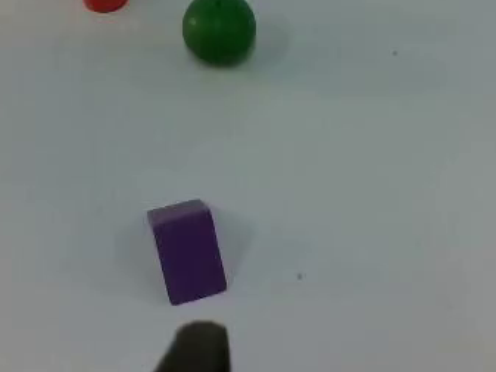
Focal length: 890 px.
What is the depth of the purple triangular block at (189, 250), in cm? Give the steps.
True span ≈ 2.9 cm
Edges: (159, 259), (219, 243)
Span in pixels = √((219 - 159)² + (259 - 243)²) = 62 px
Distance = focal length × true span / span in pixels = 890 × 2.9 / 62 = 41.6 cm
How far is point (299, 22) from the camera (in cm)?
56.2
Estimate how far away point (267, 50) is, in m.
0.55
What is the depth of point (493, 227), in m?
0.46
